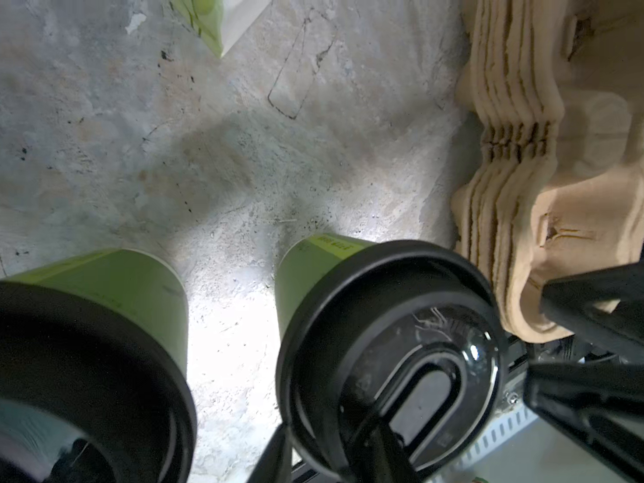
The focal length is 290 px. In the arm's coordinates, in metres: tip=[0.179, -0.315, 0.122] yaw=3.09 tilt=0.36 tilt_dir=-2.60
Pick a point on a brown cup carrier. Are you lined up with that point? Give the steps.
Brown cup carrier: pixel (571, 73)
Where the gripper would land: (324, 440)
Error right in the picture ~ 0.180 m
Error up in the picture ~ 0.135 m
Picture right, in the arm's axes = (cos(yaw), sin(yaw)) = (cos(3.09), sin(3.09)) = (-0.999, 0.052)
Picture up, in the arm's axes = (-sin(yaw), cos(yaw)) = (-0.052, -0.999)
Move = error right * picture right + error up * picture up = 0.180 * (-0.999, 0.052) + 0.135 * (-0.052, -0.999) = (-0.187, -0.126) m
Goal = tip + move = (0.179, -0.315) + (-0.187, -0.126) = (-0.008, -0.441) m
Length of the move = sqrt((-0.187)**2 + (-0.126)**2) = 0.225 m
Lined up (within 0.02 m)? 0.225 >= 0.02, so no
